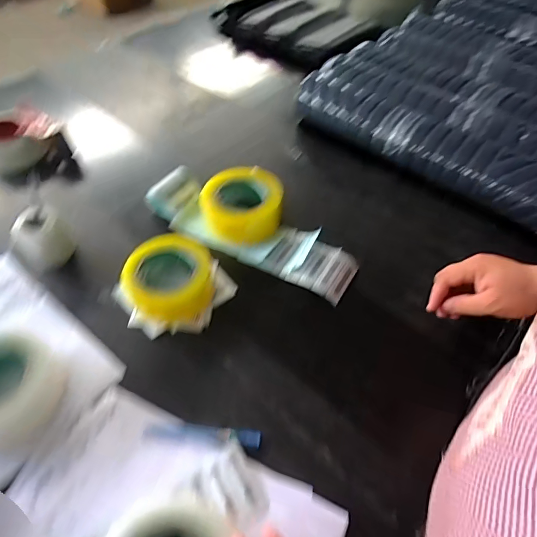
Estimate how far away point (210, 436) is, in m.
0.428
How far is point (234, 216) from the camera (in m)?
0.601
